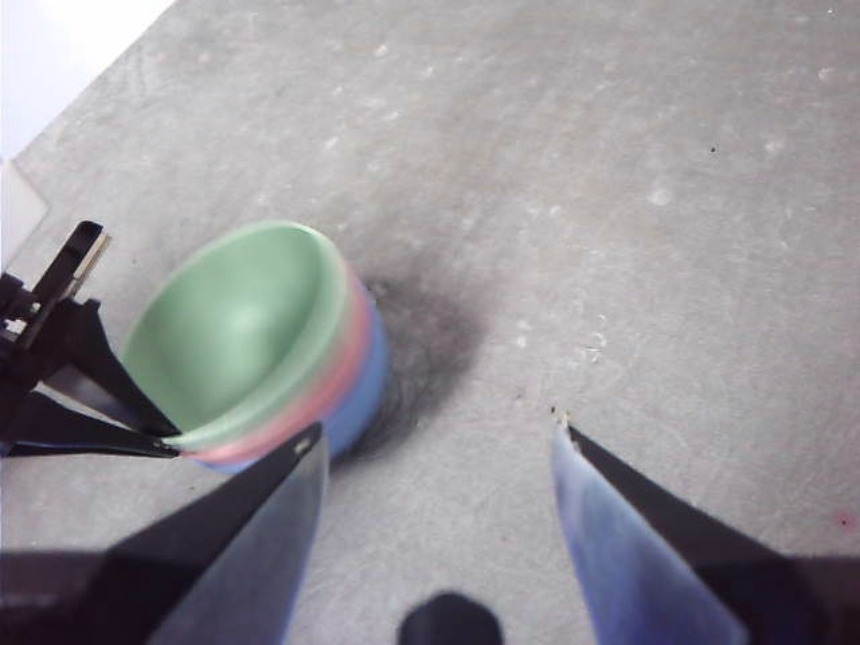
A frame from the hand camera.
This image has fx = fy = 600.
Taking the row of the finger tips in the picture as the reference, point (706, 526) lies below it.
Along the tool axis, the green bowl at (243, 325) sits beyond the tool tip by 26 centimetres.
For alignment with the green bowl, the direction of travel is left.
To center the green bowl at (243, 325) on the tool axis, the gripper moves 13 centimetres to the left and 8 centimetres down.
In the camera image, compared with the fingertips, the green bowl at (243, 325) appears higher.
